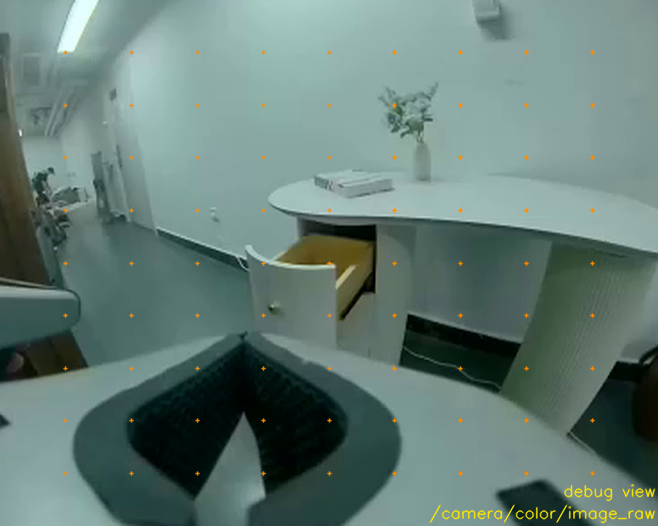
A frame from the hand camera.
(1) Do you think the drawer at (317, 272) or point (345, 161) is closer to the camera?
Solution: the drawer at (317, 272)
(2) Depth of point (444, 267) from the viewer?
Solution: 117.0 centimeters
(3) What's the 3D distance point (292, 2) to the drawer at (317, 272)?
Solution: 129.6 centimeters
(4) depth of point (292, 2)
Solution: 92.7 centimeters
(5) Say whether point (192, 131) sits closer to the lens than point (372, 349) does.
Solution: no
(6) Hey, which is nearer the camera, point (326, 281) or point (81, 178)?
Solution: point (326, 281)
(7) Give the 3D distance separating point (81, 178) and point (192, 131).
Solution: 302.2 centimeters
